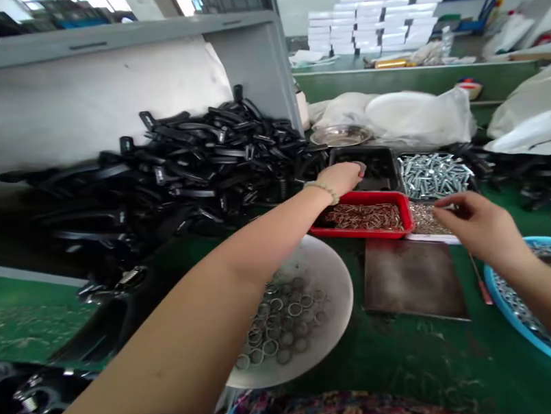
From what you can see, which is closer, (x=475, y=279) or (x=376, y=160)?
(x=475, y=279)

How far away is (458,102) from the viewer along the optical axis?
0.392 meters

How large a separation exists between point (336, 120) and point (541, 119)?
0.501 metres

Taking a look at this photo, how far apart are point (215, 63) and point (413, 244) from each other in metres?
0.711

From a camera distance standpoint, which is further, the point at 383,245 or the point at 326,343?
the point at 383,245

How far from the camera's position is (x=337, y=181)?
0.321m

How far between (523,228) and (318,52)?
2033 mm

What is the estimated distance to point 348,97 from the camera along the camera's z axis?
25.41 inches

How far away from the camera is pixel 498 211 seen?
7.34 inches

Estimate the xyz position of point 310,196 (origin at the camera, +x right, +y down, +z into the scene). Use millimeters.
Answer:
(55, -20, 314)

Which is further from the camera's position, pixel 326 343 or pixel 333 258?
pixel 333 258

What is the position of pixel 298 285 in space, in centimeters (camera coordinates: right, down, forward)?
(4.5, 18.1, 38.4)

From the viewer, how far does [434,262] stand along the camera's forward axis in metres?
0.325

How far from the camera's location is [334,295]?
34.4 cm

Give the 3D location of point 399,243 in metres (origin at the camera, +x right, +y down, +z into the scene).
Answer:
(0.236, 0.095, 0.367)

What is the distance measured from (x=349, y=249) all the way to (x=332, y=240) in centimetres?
4.4

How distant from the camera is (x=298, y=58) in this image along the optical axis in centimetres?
147.7

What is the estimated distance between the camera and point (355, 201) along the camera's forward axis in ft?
1.457

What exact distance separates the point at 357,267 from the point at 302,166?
1.033 ft

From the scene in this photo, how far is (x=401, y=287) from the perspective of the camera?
0.320m

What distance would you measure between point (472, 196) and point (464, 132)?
362mm
